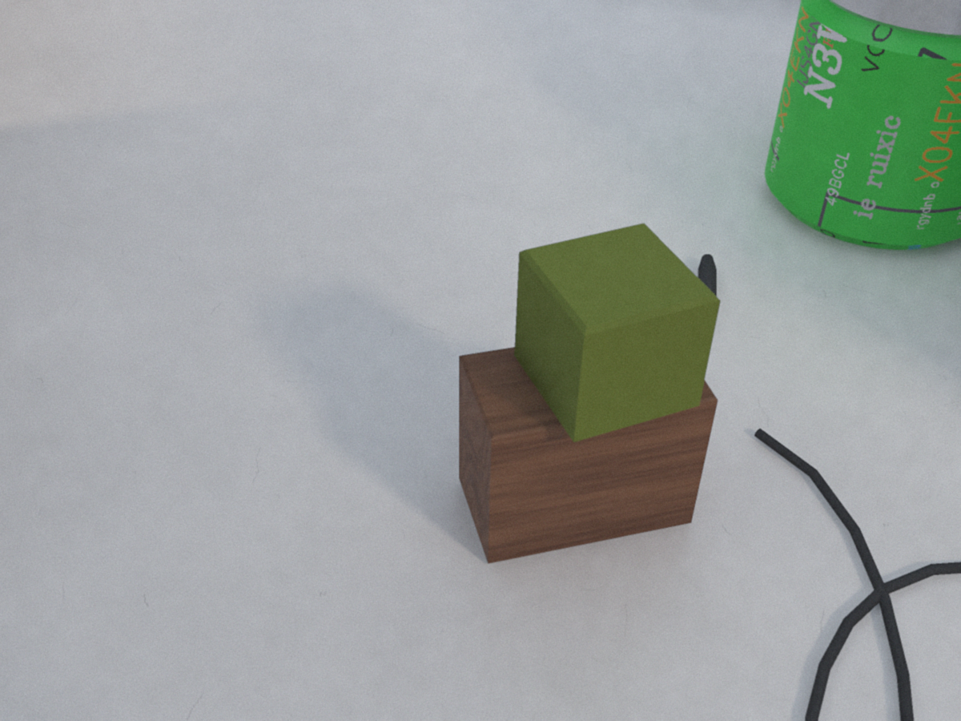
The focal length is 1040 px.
**Question:** how about the surface at (489, 400), is it farther than 600 mm from the camera
(yes/no)
**Answer:** No.

**Question:** is the camera less than 500 mm away from the block at (613, 329)
(yes/no)
**Answer:** Yes.

**Question:** Of the two, the surface at (623, 389) and the surface at (13, 148), which one is farther back?
**Answer:** The surface at (13, 148) sits farther back.

**Question:** Depth estimate for the surface at (703, 333), please.
**Answer:** Maybe 232 mm.

**Question:** Estimate how far from the lens the surface at (556, 356) is.
**Answer:** About 235 mm from the camera.

